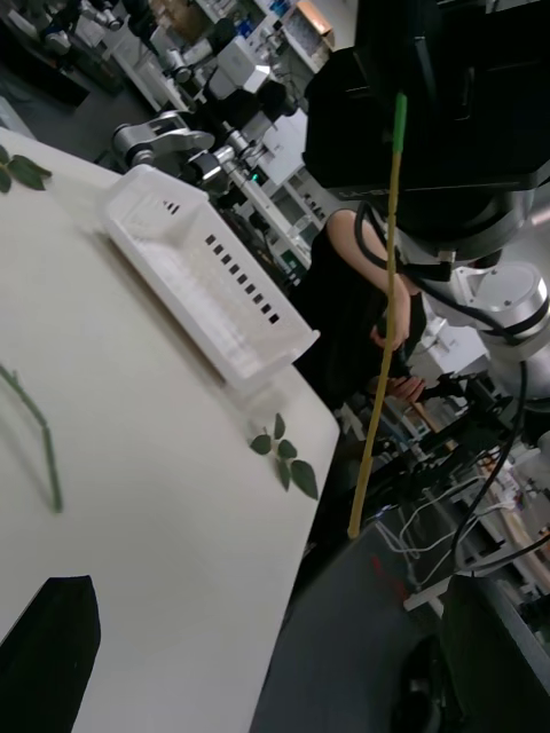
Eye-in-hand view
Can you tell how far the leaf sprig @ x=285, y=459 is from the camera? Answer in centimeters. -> about 67.4 cm
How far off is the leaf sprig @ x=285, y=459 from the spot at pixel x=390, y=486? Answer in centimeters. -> about 42.3 cm
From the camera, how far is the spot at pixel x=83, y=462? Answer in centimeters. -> about 37.1 cm
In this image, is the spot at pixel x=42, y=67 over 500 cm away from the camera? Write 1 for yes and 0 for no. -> 0
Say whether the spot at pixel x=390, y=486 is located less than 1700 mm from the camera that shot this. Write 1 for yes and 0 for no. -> 1
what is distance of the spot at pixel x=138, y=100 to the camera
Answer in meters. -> about 5.465 m
